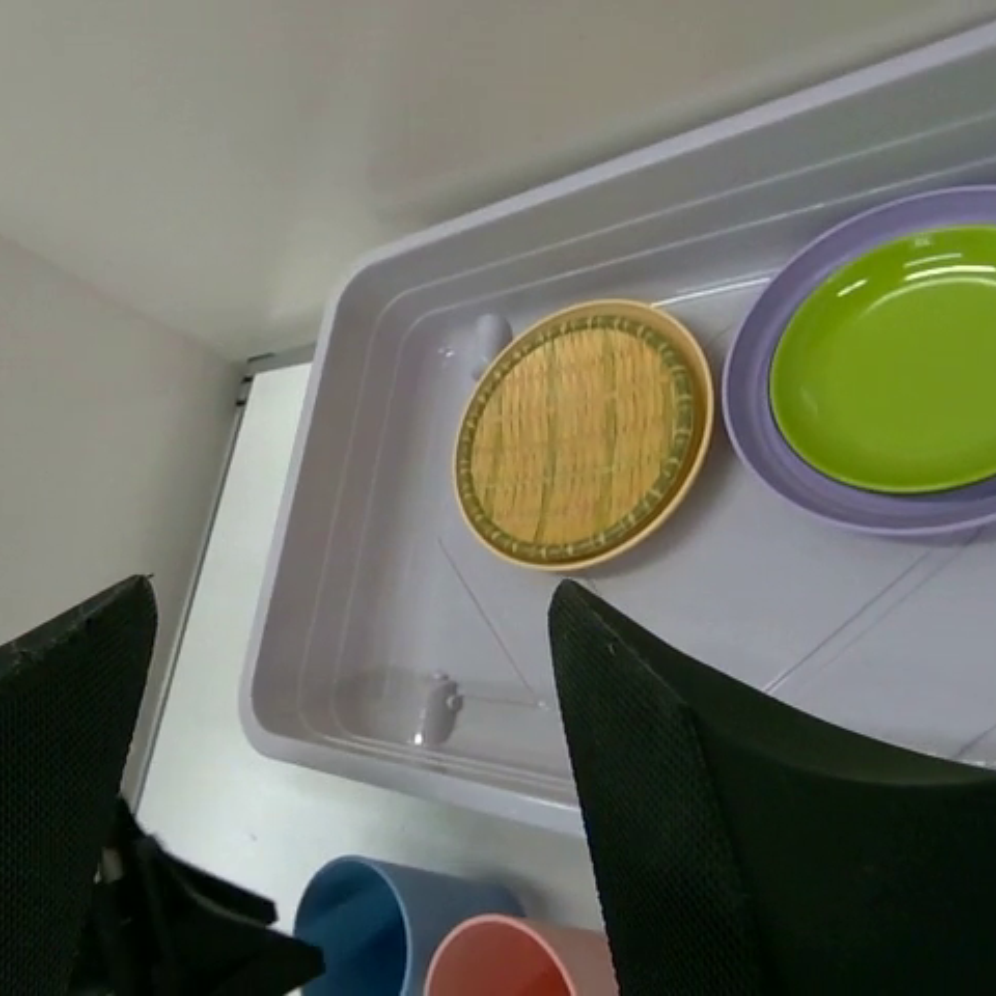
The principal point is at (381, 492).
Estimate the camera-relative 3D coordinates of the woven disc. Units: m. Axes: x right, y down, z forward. (0.143, -0.046, 0.572)
